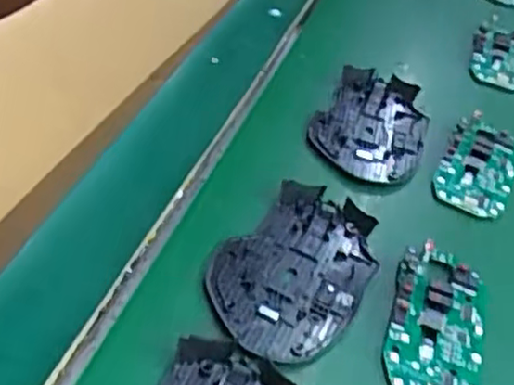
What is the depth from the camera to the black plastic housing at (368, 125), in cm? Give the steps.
Edge pixels: (310, 119), (420, 158)
True span across the line of sight ≈ 8.3 cm
Span in the image = √((420 − 310)² + (158 − 119)²) = 117 px
Focal length ≈ 650 px
Distance from the camera = focal length × true span ÷ span in the image = 650 × 8.3 ÷ 117 = 46.1 cm
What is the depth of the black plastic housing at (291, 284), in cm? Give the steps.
Edge pixels: (233, 340), (363, 211)
True span across the line of sight ≈ 9.7 cm
Span in the image = √((363 − 233)² + (340 − 211)²) = 183 px
Distance from the camera = focal length × true span ÷ span in the image = 650 × 9.7 ÷ 183 = 34.5 cm
